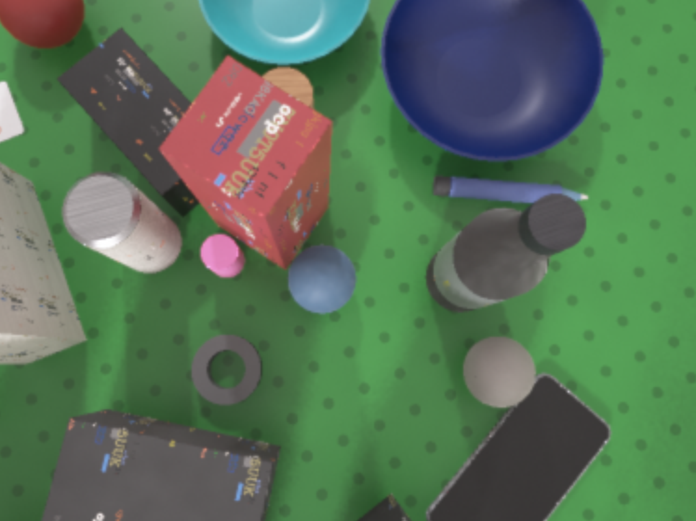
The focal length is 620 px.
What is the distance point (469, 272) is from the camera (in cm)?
41.0

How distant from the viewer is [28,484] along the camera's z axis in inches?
20.13

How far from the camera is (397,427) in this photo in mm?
531

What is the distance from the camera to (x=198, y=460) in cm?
44.1

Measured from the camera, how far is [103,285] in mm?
539

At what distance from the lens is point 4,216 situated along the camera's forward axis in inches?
18.15

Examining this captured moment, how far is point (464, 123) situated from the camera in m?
0.571

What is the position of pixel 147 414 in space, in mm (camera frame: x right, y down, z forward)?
(-169, 130, 524)

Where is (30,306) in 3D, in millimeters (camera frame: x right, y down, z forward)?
(-230, 33, 446)

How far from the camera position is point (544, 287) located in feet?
1.822

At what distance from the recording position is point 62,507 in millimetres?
432
